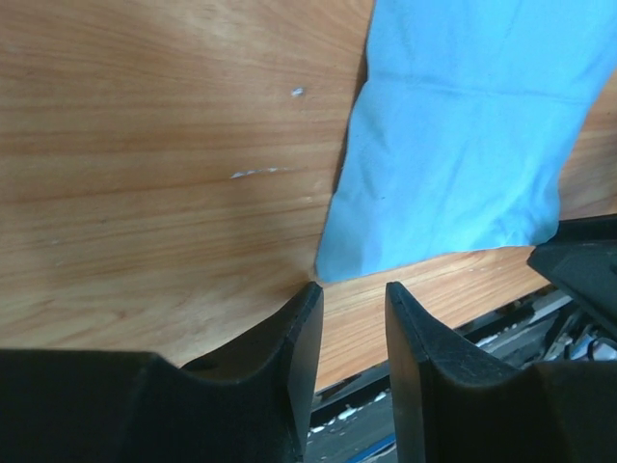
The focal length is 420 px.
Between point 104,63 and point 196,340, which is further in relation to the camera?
point 196,340

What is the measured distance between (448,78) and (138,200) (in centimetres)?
9.7

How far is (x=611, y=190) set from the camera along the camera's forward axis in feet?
0.818

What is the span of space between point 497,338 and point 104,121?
28.7 cm

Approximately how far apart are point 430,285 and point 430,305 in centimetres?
1.7

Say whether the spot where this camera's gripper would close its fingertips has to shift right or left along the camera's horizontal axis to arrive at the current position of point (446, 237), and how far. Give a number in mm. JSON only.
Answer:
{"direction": "right", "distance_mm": 45}

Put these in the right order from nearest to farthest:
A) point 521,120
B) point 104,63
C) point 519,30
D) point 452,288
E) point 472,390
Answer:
point 472,390 < point 104,63 < point 519,30 < point 521,120 < point 452,288

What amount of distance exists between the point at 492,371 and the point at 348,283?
0.095 m

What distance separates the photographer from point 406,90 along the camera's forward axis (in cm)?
12.2

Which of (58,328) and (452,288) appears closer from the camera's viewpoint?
(58,328)

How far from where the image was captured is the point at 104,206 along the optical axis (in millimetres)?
99

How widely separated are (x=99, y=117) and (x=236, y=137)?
2.9 cm

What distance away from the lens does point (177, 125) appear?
97 mm

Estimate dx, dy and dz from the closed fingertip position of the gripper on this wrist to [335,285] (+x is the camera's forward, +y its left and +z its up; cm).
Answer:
(1.0, 0.5, -0.1)

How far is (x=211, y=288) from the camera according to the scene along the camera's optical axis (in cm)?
12.8

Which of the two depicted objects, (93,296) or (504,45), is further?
(504,45)

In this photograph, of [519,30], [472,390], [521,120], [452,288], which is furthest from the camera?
[452,288]

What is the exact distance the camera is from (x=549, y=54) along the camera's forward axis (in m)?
0.145

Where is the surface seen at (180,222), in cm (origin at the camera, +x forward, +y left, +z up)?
(11.0, 3.2, 0.2)

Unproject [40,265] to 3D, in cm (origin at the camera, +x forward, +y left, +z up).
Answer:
(9.9, 5.9, -0.8)

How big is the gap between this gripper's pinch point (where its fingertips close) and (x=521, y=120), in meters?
0.095

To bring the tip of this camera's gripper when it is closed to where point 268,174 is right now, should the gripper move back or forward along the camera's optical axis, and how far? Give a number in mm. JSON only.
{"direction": "back", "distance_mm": 33}

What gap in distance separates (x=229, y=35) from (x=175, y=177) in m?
0.035

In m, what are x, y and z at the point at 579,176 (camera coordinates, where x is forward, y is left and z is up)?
(0.215, -0.151, 0.031)

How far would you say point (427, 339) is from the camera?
8.9cm

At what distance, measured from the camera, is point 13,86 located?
7.9cm

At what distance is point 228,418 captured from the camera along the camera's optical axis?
51 millimetres
